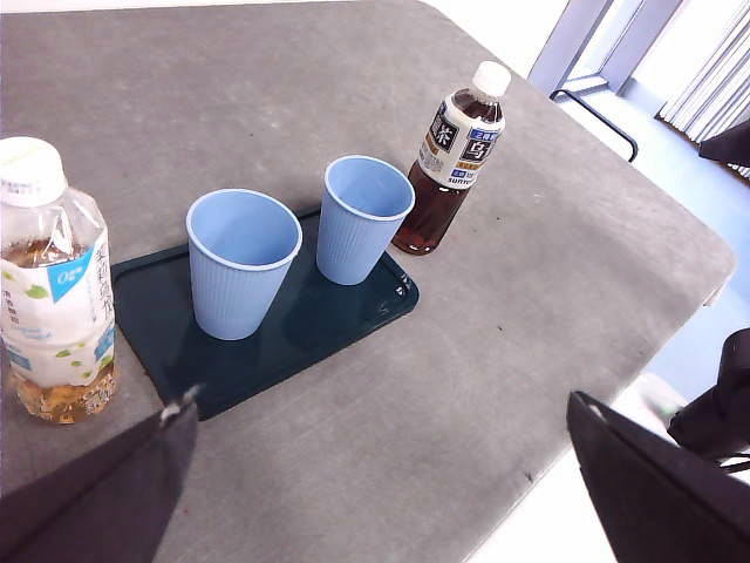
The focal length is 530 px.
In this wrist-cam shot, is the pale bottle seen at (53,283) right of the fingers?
no
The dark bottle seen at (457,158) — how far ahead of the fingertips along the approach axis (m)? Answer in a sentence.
The forward offset of the dark bottle seen at (457,158) from the gripper's fingertips along the gripper's axis is 0.408 metres.
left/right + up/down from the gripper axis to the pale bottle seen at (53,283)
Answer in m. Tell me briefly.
It's 0.162 metres left and 0.021 metres down.
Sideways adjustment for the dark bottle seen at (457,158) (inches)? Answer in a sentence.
With respect to the gripper tips, the lateral displacement of the dark bottle seen at (457,158) is 2.7 inches right.
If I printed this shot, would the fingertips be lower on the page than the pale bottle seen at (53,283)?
Yes.
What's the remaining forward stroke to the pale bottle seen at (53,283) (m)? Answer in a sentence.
The axial distance from the jaws to the pale bottle seen at (53,283) is 0.139 metres.
